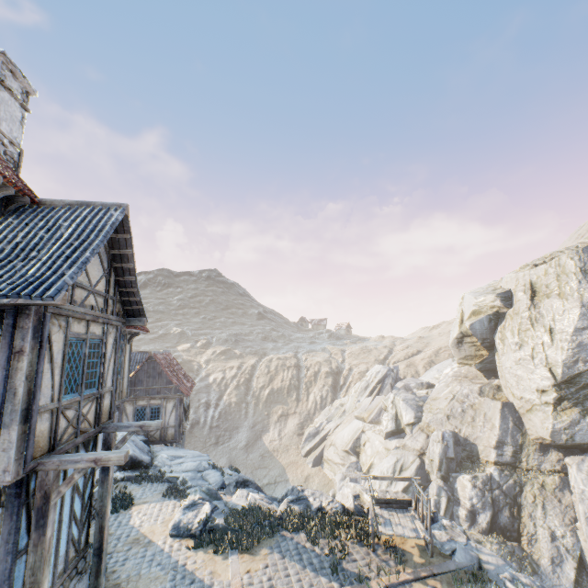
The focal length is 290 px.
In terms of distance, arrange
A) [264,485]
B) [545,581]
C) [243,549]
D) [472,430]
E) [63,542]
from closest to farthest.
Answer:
[63,542] < [243,549] < [545,581] < [472,430] < [264,485]

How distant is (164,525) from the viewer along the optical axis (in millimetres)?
10406

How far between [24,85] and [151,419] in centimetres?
1829

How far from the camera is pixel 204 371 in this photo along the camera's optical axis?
5900 centimetres

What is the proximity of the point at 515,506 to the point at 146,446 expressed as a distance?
25.3 m

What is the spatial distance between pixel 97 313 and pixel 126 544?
7725 millimetres

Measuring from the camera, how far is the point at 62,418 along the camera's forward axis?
6332 millimetres

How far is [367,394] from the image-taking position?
40188 mm

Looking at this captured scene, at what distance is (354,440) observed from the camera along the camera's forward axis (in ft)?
113

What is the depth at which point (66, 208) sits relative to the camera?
764 centimetres

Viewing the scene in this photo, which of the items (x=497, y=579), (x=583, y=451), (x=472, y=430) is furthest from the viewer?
(x=472, y=430)

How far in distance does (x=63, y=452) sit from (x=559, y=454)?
29575 millimetres

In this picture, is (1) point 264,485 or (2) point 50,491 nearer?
(2) point 50,491

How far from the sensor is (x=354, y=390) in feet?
146

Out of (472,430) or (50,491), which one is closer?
(50,491)

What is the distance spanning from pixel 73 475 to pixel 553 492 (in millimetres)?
28133

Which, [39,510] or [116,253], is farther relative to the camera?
[116,253]

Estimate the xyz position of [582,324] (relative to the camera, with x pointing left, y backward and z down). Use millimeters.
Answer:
(-19885, -20297, 2125)

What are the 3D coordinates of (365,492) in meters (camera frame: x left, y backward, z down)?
(-2.70, -11.14, 7.54)

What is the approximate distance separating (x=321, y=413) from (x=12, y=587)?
143 ft

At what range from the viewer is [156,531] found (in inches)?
398

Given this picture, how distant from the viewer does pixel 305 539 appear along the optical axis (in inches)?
373

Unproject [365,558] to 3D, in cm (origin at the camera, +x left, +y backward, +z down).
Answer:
(-208, -859, 771)
